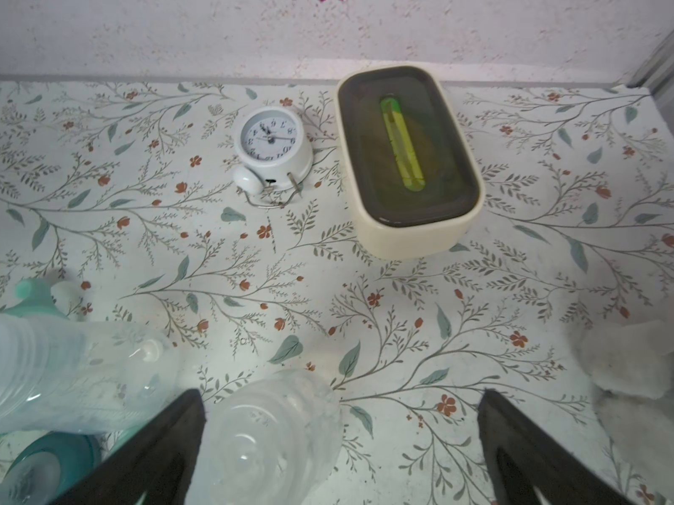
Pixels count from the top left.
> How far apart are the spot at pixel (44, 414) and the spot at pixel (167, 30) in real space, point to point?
18.3 inches
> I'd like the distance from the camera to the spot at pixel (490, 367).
10.2 inches
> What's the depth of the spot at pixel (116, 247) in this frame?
13.0 inches
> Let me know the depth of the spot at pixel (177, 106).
16.5 inches
